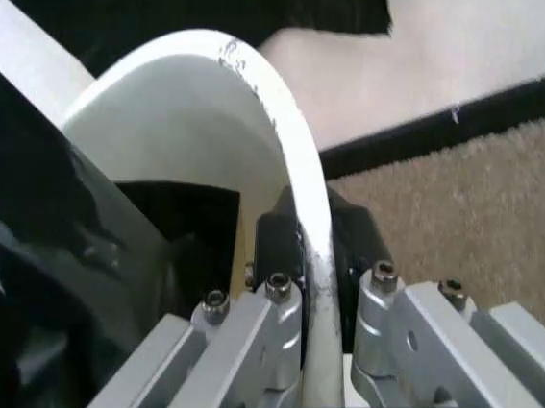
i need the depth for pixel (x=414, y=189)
42.4 centimeters

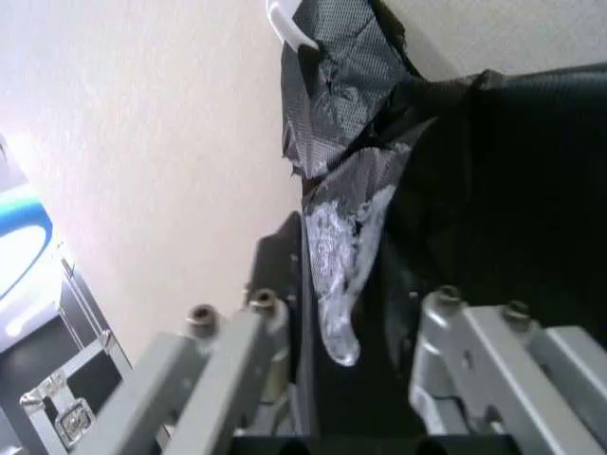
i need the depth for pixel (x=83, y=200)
47.1 centimeters

